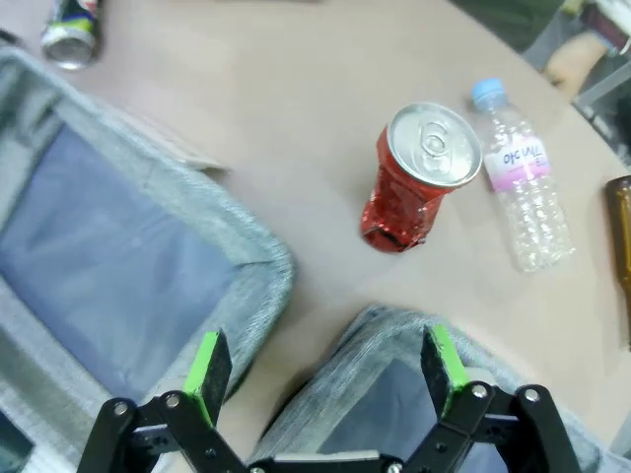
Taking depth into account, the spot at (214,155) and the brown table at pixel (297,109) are 80 mm apart.
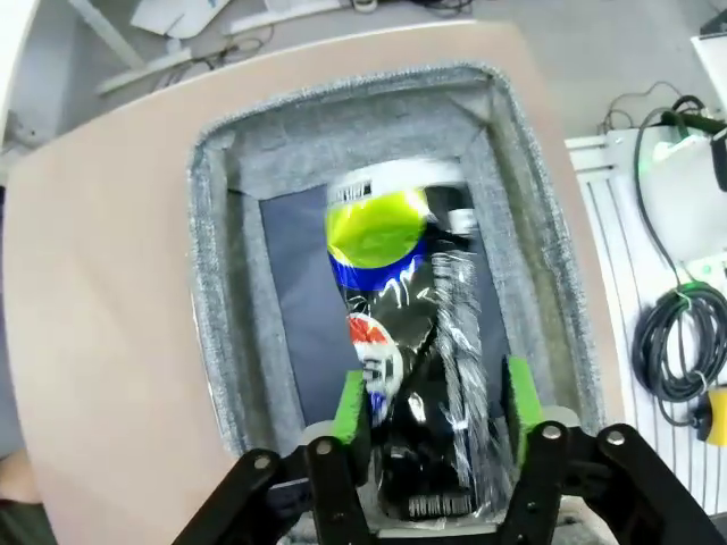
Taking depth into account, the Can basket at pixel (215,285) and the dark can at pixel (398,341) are 150 mm apart.
